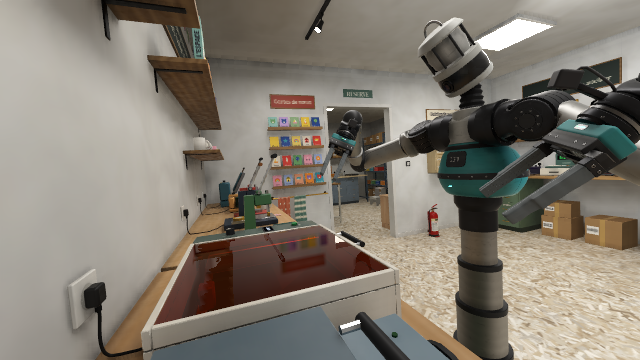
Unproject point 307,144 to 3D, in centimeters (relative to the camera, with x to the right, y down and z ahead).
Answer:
(-17.4, -49.4, 343.8)

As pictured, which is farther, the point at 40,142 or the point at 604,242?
the point at 604,242

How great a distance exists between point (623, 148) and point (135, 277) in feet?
3.528

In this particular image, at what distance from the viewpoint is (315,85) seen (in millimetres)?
3497

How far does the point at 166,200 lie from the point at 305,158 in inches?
93.06

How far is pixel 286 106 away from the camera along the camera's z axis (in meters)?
3.349

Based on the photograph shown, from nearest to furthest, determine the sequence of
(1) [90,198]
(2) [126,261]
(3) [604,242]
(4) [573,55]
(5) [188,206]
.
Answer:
(1) [90,198], (2) [126,261], (5) [188,206], (3) [604,242], (4) [573,55]

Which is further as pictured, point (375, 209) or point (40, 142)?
point (375, 209)

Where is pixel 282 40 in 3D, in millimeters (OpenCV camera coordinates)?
(-416, -1546, 2740)

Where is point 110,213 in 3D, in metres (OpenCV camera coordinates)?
(-0.538, 0.086, 0.635)

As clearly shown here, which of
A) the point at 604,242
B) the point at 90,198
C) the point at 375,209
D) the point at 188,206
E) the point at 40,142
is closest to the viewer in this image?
the point at 40,142

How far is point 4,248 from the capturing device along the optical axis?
0.337 meters

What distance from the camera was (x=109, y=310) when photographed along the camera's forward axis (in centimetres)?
58.9

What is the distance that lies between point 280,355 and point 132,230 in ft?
2.450

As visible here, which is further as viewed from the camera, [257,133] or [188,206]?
[257,133]

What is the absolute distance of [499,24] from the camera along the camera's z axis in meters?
2.695

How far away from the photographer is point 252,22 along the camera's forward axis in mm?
2370

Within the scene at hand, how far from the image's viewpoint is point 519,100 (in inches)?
22.36

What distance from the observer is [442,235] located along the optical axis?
3.995m

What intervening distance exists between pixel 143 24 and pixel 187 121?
1048mm

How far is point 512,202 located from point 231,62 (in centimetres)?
460.7

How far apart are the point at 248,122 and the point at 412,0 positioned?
218.9 centimetres

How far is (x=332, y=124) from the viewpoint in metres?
8.229
